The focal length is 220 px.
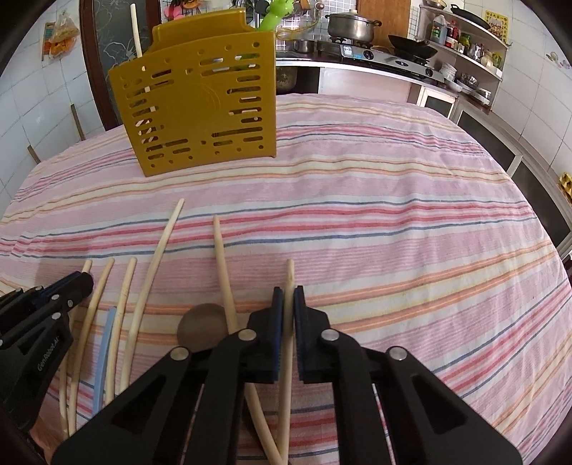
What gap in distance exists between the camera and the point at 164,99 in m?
0.147

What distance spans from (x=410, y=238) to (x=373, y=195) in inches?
2.00

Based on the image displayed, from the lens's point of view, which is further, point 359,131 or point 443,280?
point 359,131

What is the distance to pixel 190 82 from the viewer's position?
14.2 cm

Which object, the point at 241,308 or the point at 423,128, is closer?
the point at 241,308

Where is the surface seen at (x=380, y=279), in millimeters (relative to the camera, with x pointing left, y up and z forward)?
(-62, -30, 134)

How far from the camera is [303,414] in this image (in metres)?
0.086

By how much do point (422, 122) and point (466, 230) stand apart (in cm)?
25.2

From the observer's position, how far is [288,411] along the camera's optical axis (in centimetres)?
8.6

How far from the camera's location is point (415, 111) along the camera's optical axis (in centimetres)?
32.6

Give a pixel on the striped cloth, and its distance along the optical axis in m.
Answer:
[393, 222], 0.163 m

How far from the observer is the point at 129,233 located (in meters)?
0.152

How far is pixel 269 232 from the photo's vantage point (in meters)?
0.155

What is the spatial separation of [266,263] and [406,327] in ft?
0.326

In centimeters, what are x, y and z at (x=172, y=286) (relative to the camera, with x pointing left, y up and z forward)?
(7.5, -3.4, 12.8)

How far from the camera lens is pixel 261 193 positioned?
179mm

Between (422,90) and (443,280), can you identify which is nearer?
(443,280)

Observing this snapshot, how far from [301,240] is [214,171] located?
0.115 m
